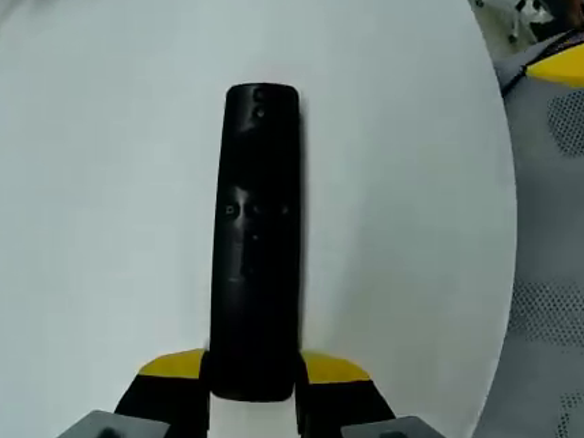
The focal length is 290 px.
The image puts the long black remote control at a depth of 101 millimeters.
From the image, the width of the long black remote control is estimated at 35 millimeters.
